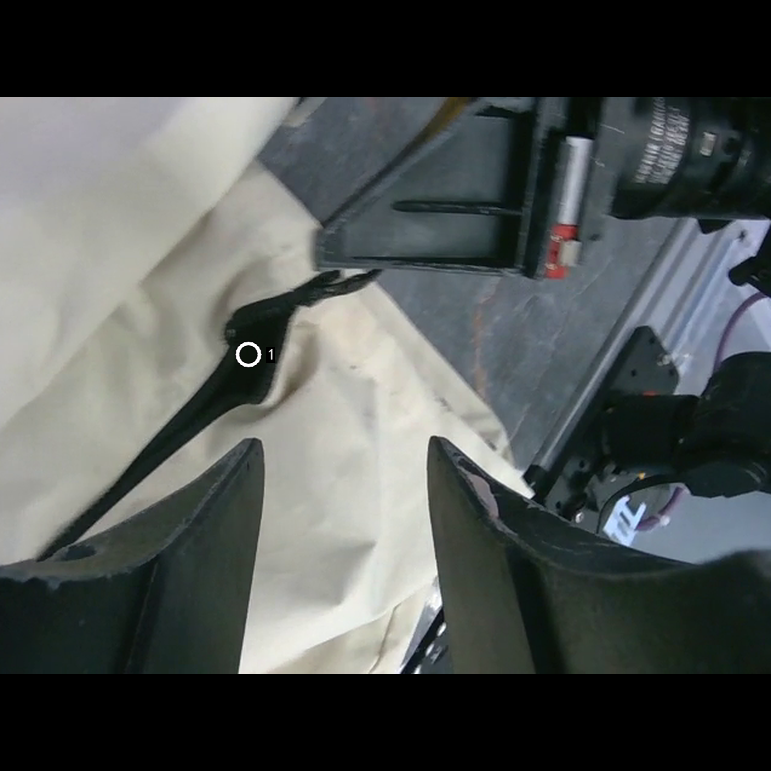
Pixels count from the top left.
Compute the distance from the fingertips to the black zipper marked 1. Roughly 0.110 m.
